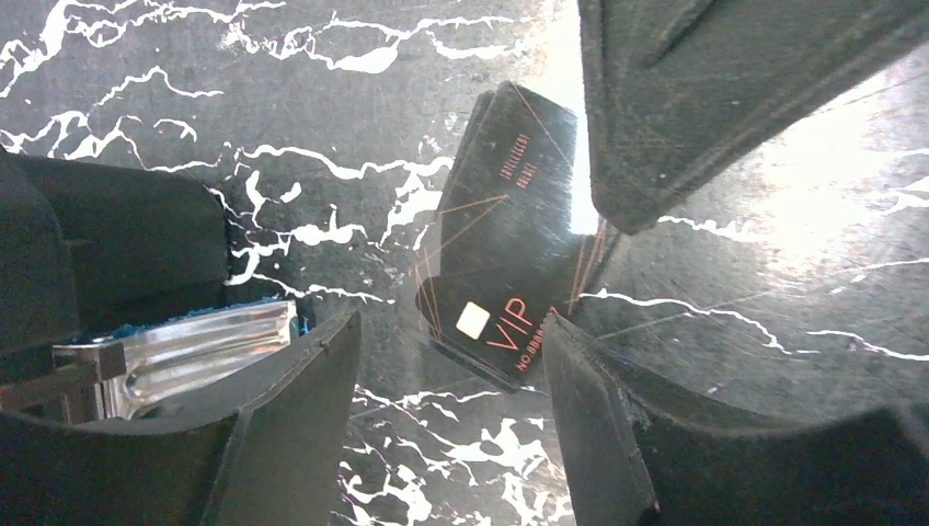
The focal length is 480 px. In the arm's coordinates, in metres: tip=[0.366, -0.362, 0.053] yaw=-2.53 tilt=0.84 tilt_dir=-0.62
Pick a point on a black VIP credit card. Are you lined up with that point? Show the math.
Black VIP credit card: pixel (507, 263)
Where the gripper would land if it went straight down: (468, 312)
Error right in the picture ~ 0.014 m
Error up in the picture ~ 0.018 m
Picture right, in the arm's axes = (cos(yaw), sin(yaw)) = (cos(-2.53), sin(-2.53)) = (-0.819, -0.574)
Picture up, in the arm's axes = (-sin(yaw), cos(yaw)) = (0.574, -0.819)
Move = error right * picture right + error up * picture up = 0.014 * (-0.819, -0.574) + 0.018 * (0.574, -0.819) = (-0.001, -0.023) m
New position = tip + move = (0.366, -0.362) + (-0.001, -0.023) = (0.365, -0.385) m
Distance to move = sqrt((-0.001)**2 + (-0.023)**2) = 0.023 m
Lined up (within 0.02 m)? 0.023 >= 0.02, so no
